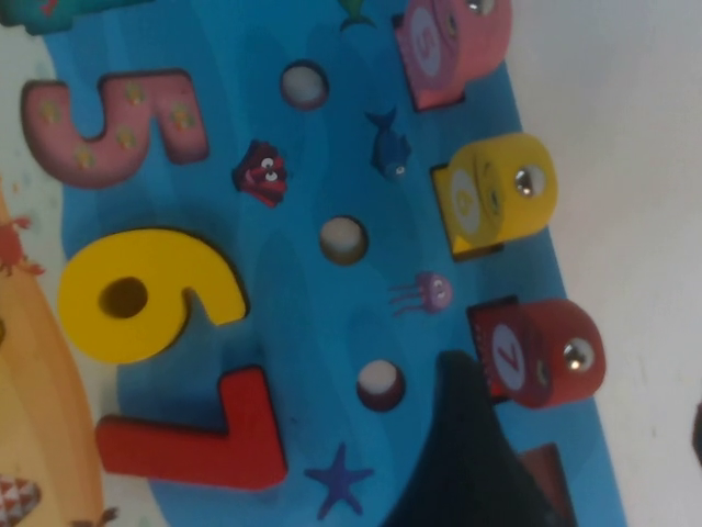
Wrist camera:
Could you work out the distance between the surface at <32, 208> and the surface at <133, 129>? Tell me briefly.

Around 3.0 centimeters, point to point.

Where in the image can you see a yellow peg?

<496, 199>

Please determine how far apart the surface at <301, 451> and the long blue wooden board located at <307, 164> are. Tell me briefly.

Close to 7.1 centimeters.

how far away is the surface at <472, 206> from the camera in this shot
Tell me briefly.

15.3 centimeters from the camera.

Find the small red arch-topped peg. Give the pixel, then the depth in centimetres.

<540, 354>, 14.5 centimeters

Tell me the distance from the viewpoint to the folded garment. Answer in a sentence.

I don't see any folded garment in this image.

